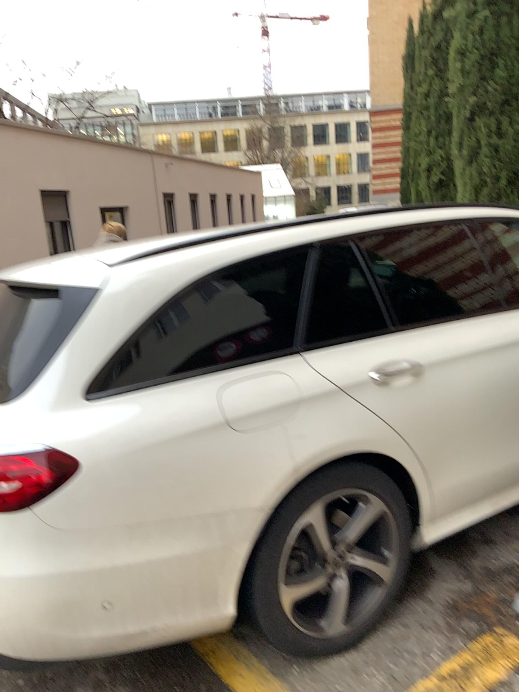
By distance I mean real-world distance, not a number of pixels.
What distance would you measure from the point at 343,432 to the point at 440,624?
2.69ft

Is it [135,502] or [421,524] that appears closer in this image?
[135,502]

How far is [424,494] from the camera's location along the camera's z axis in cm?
207

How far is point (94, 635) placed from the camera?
1.56m

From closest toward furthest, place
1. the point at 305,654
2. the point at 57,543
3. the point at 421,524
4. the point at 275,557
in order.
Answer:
the point at 57,543 < the point at 275,557 < the point at 305,654 < the point at 421,524

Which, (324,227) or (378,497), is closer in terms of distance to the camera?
(378,497)

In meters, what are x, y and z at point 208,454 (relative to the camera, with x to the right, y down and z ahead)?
(-0.14, 0.33, 1.63)

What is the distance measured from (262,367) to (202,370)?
19 cm

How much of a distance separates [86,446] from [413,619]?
4.43 feet

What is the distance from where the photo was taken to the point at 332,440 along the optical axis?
1807 millimetres

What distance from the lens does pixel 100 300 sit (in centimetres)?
171

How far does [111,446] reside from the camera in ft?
5.05

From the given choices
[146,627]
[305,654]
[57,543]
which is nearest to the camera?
[57,543]

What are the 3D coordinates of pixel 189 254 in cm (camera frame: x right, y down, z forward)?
(-23, -28, 189)

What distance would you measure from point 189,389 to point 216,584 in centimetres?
57

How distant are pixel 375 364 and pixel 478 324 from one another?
1.82 ft

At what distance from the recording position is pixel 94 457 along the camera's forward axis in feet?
4.98

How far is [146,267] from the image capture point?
71.2 inches

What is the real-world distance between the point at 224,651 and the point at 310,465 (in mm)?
773

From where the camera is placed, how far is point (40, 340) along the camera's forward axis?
1.66m

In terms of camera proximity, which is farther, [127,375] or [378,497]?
[378,497]

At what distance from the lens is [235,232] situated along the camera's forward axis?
76.8 inches

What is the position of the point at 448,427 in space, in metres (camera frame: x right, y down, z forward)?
(0.69, 0.32, 2.08)
